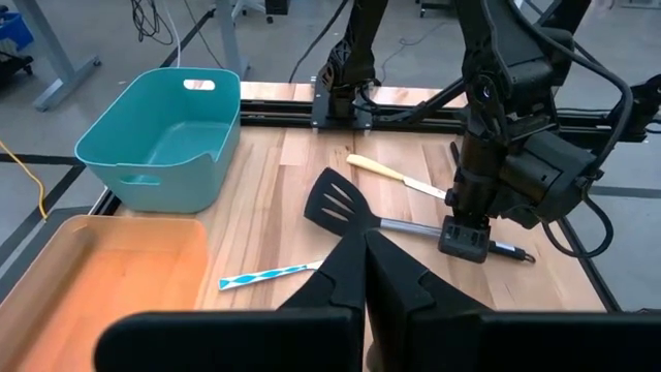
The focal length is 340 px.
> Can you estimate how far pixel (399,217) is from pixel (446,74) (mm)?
2427mm.
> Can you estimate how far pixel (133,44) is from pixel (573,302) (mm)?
3510mm.
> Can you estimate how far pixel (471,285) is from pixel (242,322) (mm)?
485mm.
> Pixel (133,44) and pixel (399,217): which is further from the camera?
Pixel (133,44).
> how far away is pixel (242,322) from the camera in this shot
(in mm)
36mm.
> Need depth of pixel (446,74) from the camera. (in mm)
2633mm.
